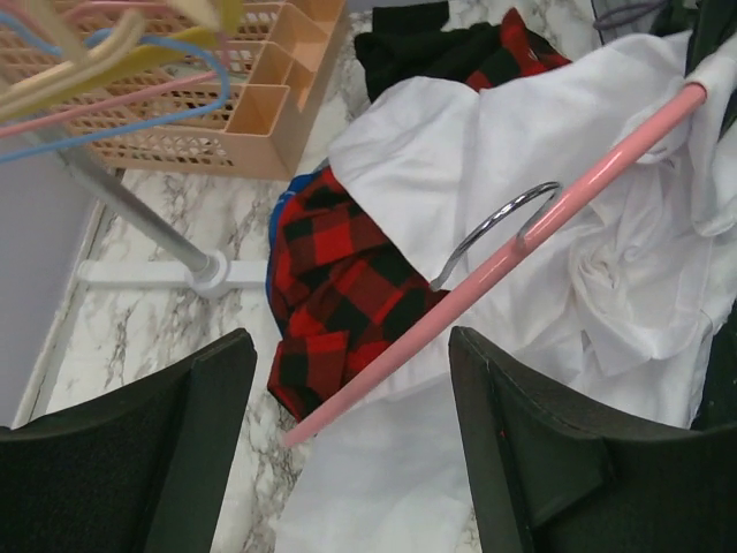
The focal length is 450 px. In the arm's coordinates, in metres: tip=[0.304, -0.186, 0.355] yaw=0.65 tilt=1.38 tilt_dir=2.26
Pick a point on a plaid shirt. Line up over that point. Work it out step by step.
Plaid shirt: at (347, 294)
Where the gripper would land: (423, 455)
Gap right in the image ≈ -0.058 m
Gap up in the image ≈ 0.136 m
Image right, in the arm's axes = (cos(yaw), sin(yaw)) = (cos(0.65), sin(0.65)) = (0.796, 0.605)
Image up, in the arm's axes = (-sin(yaw), cos(yaw)) = (-0.605, 0.796)
Move = gap right × image right + gap up × image up = -0.058 × (0.796, 0.605) + 0.136 × (-0.605, 0.796) = (-0.128, 0.073) m
Goal = tip + move = (0.304, -0.186) + (-0.128, 0.073) = (0.176, -0.113) m
Distance to move = √((-0.128)² + 0.073²) = 0.147 m
Already lined up (within 0.02 m)? 0.147 ≥ 0.02, so no
